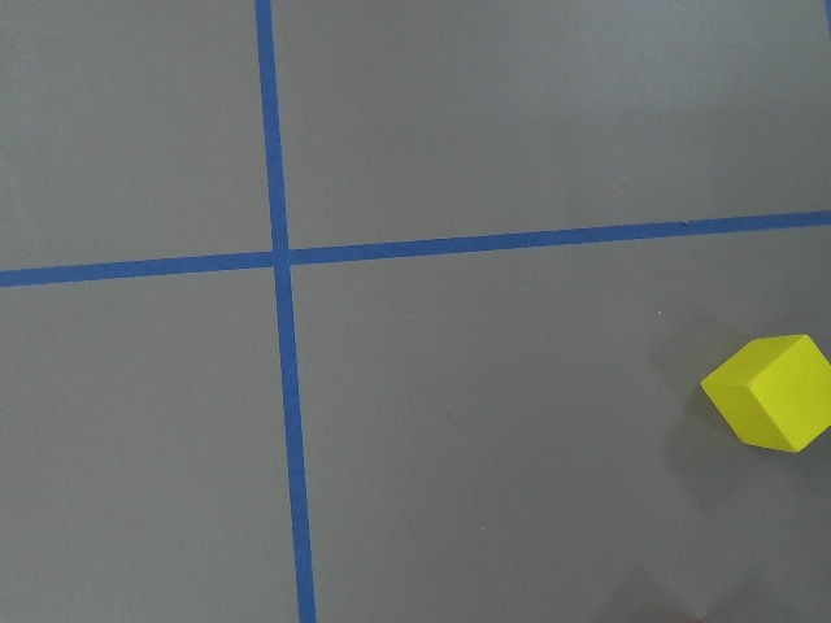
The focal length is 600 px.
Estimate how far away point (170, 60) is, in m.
0.385
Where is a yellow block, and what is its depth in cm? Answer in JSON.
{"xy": [774, 391], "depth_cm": 34.3}
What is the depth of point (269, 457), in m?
0.367
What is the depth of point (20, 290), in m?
0.365
